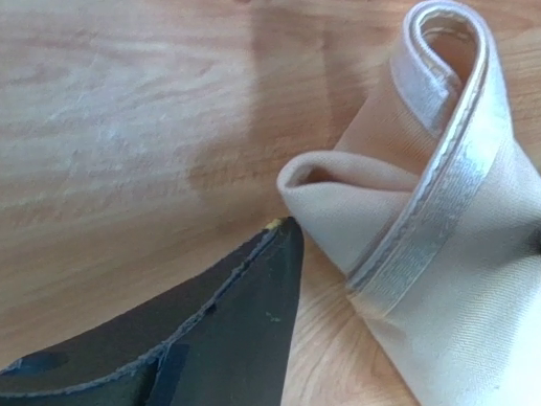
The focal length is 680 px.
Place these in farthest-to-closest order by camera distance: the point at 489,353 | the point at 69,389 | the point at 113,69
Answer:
the point at 489,353, the point at 113,69, the point at 69,389

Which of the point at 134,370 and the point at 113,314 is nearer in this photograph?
the point at 134,370

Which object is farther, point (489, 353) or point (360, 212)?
point (489, 353)

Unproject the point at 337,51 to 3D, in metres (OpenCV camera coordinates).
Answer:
(0.016, -0.037, 0.165)

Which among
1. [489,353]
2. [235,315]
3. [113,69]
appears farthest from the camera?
[489,353]

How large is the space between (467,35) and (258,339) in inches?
2.88

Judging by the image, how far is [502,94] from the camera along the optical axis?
13.3cm

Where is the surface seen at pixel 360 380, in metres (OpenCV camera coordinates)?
(0.024, 0.047, 0.183)

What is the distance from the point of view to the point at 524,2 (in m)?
0.199

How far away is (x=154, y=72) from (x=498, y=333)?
0.098 metres

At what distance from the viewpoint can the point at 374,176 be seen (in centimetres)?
14.3

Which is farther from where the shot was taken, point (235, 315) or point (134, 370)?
point (235, 315)

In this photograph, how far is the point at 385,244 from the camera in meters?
0.136

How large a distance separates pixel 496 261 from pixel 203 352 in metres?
0.081

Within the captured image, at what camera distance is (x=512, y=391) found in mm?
171

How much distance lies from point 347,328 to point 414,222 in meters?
0.053

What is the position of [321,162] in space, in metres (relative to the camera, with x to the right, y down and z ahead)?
(0.011, -0.009, 0.146)

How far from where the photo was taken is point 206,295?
0.346 ft

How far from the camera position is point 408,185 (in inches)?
5.55

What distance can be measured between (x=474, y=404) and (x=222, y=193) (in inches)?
3.27

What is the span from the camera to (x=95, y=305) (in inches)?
5.67

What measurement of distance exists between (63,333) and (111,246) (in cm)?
1.8

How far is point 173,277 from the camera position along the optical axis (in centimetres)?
15.1
